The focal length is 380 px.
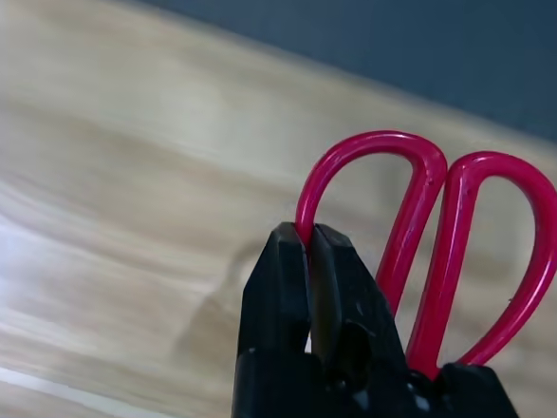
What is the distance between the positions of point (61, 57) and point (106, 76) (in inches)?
1.30

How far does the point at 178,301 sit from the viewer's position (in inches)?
7.32

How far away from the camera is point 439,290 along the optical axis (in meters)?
0.116

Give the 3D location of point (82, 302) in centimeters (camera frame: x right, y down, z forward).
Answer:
(-9.6, 4.6, 18.0)

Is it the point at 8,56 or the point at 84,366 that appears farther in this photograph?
the point at 8,56

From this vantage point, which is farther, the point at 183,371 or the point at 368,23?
the point at 368,23

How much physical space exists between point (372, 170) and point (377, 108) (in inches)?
1.98

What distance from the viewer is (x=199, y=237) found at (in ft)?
0.662

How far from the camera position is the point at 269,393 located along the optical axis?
0.058m

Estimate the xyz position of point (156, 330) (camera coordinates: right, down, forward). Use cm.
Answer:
(-5.9, 5.8, 17.8)

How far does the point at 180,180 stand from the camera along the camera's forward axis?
216 millimetres

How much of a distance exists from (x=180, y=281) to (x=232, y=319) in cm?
3.3

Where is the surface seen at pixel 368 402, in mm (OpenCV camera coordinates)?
(15, 31, 59)

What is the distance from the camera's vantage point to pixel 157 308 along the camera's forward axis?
0.183 meters

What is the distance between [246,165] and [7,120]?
0.465 feet

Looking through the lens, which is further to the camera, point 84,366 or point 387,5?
point 387,5

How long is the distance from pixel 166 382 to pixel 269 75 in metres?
0.197

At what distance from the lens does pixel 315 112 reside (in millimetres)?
248

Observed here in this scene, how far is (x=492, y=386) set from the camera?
6.5 cm

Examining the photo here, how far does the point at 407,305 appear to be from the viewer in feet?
0.650

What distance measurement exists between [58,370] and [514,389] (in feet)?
0.726
